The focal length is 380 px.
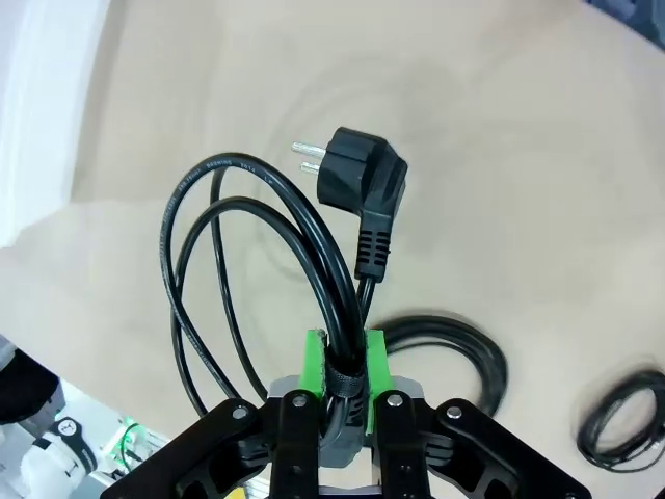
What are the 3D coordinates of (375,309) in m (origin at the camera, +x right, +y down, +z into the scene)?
(0.035, 0.044, 0.322)

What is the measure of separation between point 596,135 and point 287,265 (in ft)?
0.939

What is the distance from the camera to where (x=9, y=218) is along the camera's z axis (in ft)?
1.230

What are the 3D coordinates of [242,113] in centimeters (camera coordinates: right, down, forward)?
(-7.6, -11.9, 28.9)

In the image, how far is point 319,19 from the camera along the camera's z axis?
25.5cm

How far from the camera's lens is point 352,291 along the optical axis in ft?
0.434

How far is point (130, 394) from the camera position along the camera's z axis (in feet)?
1.389

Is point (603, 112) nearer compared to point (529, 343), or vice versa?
point (603, 112)

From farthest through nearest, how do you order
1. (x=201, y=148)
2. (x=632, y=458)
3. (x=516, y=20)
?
(x=632, y=458) → (x=201, y=148) → (x=516, y=20)

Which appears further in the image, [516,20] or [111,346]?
[111,346]

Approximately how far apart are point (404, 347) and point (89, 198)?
35.3 cm

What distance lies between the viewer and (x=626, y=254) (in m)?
0.265

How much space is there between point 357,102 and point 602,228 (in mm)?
229

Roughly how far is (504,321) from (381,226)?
224mm

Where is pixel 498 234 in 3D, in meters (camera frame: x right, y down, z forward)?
(0.131, -0.019, 0.284)

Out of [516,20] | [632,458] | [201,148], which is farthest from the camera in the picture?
[632,458]

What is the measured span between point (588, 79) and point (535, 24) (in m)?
0.061

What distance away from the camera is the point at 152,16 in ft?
0.889

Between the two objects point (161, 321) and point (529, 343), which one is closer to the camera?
point (529, 343)

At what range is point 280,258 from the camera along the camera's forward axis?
1.059 feet

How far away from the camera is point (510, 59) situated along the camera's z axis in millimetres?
240

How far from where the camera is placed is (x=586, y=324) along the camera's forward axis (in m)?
0.291

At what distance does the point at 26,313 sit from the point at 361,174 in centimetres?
56.7
